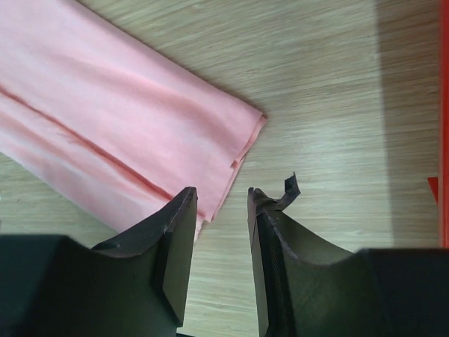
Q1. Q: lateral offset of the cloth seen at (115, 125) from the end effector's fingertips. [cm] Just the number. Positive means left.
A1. 10.7

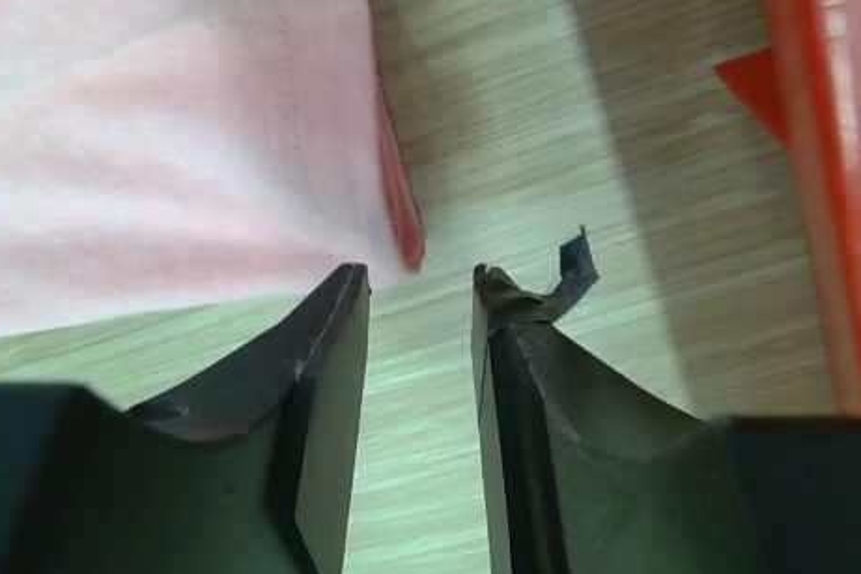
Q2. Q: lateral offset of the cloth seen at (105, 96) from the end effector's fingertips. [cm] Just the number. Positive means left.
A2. 6.8

